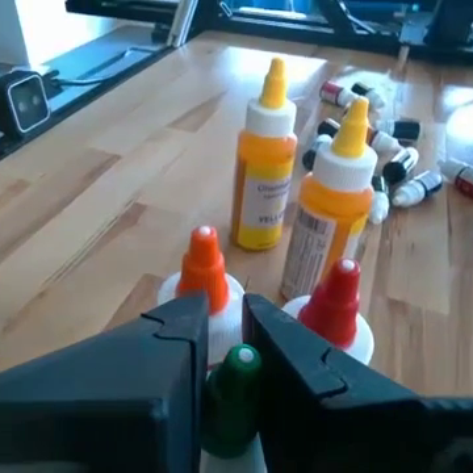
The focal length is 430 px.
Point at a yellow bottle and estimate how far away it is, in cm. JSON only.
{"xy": [266, 137], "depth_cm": 23.4}
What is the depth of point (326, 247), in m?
0.21
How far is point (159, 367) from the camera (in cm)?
6.0
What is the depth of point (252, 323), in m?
0.09
